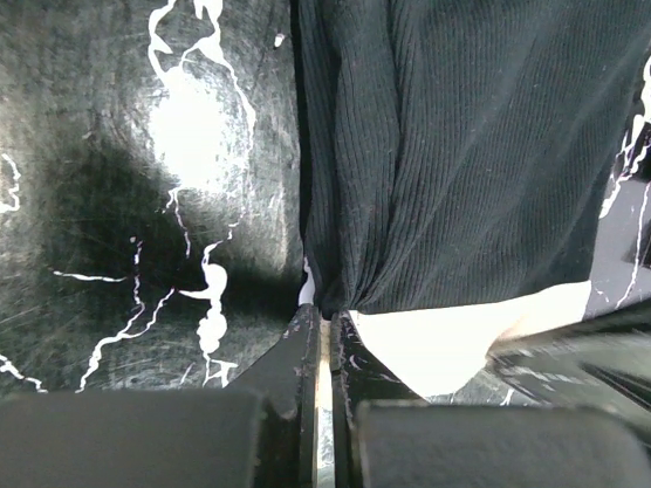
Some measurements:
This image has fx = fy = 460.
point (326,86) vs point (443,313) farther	point (443,313)
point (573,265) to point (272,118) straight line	6.4 in
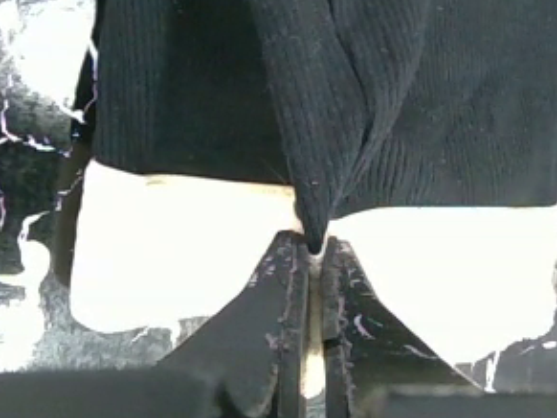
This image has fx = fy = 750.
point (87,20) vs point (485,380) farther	point (87,20)
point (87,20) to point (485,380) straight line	4.8 in
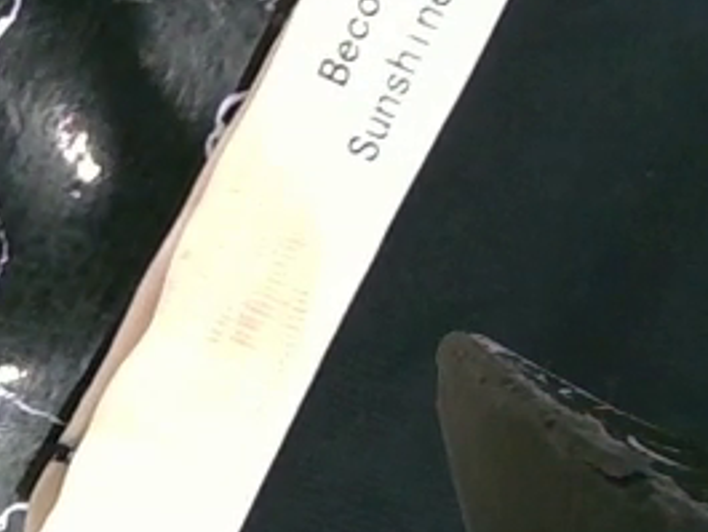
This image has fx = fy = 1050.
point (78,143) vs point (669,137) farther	point (669,137)
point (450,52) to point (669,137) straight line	2.1 in
